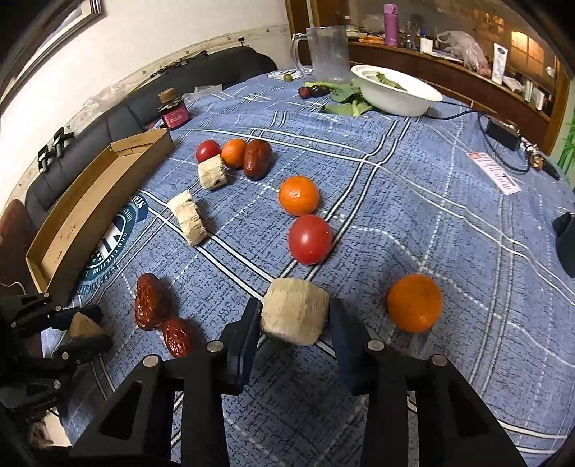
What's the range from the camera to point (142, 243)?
18.6 centimetres
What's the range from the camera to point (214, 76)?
91.9 centimetres
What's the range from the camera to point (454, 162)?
19.8 centimetres
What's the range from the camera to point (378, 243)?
14.5 centimetres
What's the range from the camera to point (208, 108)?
39.0 centimetres
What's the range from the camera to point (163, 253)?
17.1 centimetres
